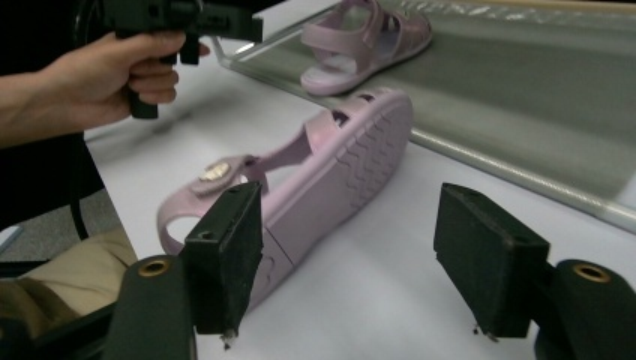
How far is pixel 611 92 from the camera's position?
24.4 centimetres

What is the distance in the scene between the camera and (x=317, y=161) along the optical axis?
6.44 inches

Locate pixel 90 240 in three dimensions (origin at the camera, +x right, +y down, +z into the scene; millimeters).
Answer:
(-261, 70, 372)

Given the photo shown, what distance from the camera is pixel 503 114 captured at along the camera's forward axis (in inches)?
9.94

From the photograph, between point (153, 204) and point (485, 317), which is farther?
point (153, 204)

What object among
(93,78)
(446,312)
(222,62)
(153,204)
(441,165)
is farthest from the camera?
(222,62)

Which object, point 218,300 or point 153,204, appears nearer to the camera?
point 218,300

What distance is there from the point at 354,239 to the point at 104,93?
10.76 inches

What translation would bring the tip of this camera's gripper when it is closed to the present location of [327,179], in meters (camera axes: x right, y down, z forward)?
(-0.004, -0.007, 0.055)

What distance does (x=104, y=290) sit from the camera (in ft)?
1.05

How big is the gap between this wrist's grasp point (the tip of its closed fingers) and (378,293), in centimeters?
8.5

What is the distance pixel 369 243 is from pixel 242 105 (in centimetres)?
23.4

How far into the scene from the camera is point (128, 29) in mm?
279

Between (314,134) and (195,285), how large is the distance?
0.12m

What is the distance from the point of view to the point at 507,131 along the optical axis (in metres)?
0.24

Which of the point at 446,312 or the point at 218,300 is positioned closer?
the point at 218,300

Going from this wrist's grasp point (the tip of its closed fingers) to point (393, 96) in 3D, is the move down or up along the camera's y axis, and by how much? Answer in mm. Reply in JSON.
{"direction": "up", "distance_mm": 54}

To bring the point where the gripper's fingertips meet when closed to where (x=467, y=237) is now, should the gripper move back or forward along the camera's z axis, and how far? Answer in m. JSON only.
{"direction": "back", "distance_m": 0.027}

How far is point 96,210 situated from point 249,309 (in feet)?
4.75

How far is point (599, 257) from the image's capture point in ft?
0.53

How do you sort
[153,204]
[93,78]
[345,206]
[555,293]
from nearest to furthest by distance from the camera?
1. [555,293]
2. [345,206]
3. [153,204]
4. [93,78]

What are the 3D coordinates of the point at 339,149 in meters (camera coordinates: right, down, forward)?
(0.011, -0.015, 0.166)

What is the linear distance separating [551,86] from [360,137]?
7.94 inches

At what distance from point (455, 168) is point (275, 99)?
20.9 cm

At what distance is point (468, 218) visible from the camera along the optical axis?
8.4cm

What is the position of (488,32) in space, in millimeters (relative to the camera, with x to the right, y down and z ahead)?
(189, -163, 359)

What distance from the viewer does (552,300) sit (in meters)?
0.06
